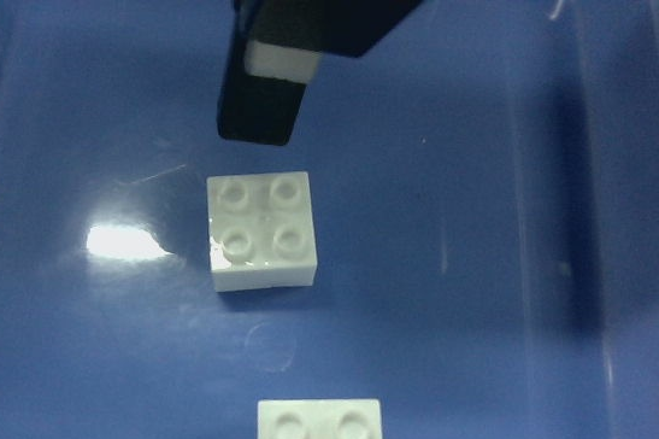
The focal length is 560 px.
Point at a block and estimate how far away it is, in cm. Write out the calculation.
Position in the image: (262, 223)
Endpoints: (258, 175), (264, 287)
Size in the image = √((264 - 258)² + (287 - 175)²) = 112 px
True size ≈ 3.5 cm
Depth = focal length × true size / size in the image = 560 × 3.5 / 112 = 17.5 cm
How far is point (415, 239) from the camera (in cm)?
19.4
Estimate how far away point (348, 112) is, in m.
0.21
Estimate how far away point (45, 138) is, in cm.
20.3
